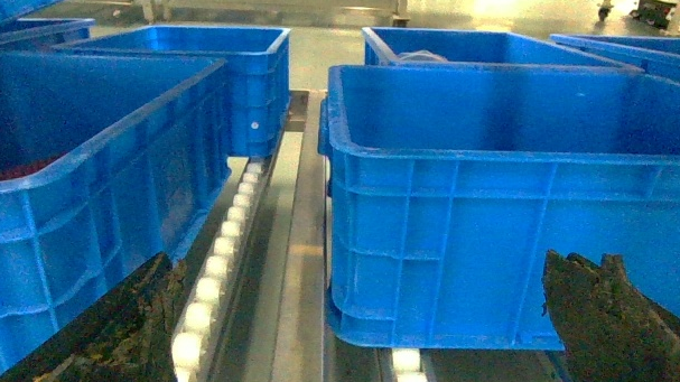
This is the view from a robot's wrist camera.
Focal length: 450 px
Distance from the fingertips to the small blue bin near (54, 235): twenty-one centimetres.
